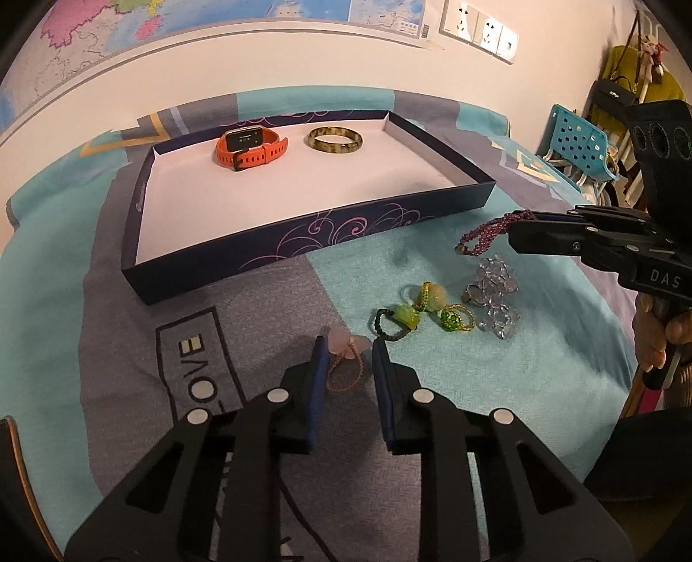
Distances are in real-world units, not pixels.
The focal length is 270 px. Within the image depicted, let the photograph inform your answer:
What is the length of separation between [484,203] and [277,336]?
0.222m

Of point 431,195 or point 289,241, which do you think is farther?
point 431,195

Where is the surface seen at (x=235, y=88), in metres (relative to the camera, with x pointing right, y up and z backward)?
(-0.156, 0.261, -0.272)

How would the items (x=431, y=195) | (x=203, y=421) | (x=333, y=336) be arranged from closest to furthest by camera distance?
(x=203, y=421) < (x=333, y=336) < (x=431, y=195)

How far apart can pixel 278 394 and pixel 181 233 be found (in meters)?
0.147

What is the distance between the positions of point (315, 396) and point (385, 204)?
0.125 m

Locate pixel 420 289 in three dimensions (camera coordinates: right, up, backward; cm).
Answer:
(4.5, -0.7, -16.1)

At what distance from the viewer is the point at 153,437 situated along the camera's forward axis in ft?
0.272

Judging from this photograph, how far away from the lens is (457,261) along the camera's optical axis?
18.2cm

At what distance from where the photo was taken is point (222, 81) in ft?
0.837

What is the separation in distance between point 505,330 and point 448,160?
0.634 feet

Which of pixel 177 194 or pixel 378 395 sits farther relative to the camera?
pixel 177 194

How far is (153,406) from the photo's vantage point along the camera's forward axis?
0.304 feet

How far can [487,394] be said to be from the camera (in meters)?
0.121

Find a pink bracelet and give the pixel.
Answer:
(344, 365)

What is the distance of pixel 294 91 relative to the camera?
30.3 centimetres

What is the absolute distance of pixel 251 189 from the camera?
20.1cm

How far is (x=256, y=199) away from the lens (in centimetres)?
19.3

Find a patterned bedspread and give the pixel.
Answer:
(108, 329)
